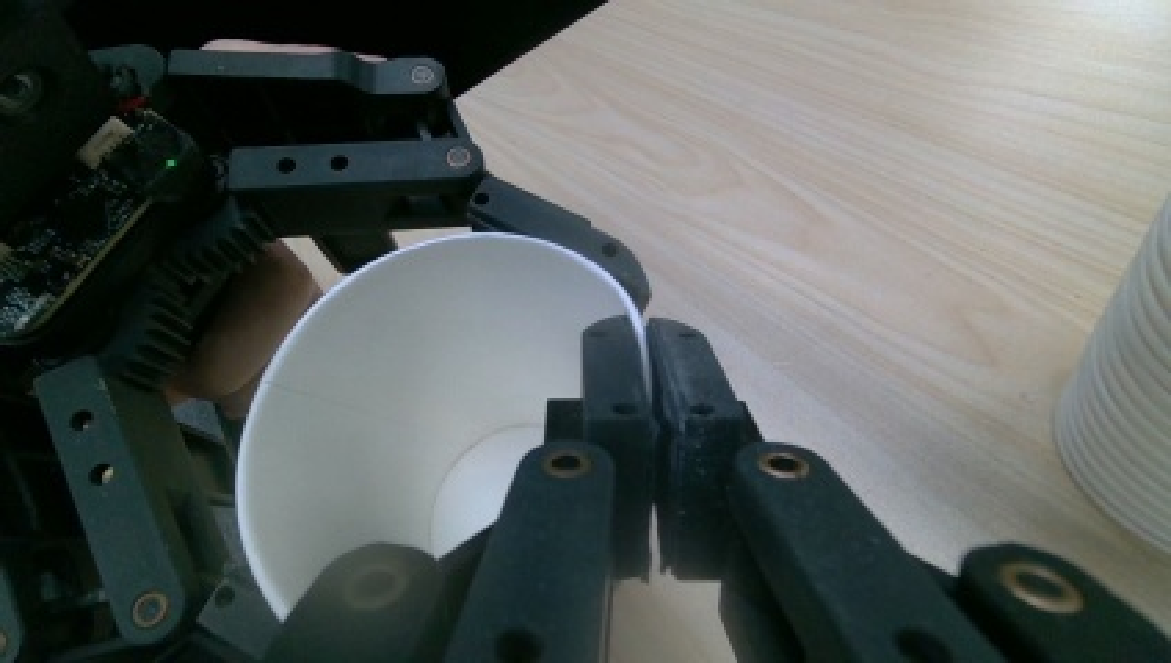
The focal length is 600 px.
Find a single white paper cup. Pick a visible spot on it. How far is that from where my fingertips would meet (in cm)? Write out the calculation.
Where the fingertips would meet: pixel (632, 366), depth ~ 11.2 cm
Single white paper cup: pixel (401, 385), depth ~ 10.8 cm
Ahead = object depth - fingertip depth = 10.8 - 11.2 = -0.4 cm
Right of the fingertips ~ -4.2 cm
Down from the fingertips ~ 0.3 cm
Total distance = sqrt(ahead**2 + right**2 + down**2) = sqrt((-0.4)**2 + (-4.2)**2 + 0.3**2) = 4.2 cm
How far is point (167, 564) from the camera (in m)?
0.091
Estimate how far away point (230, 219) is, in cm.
11.8
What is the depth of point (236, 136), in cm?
13.1
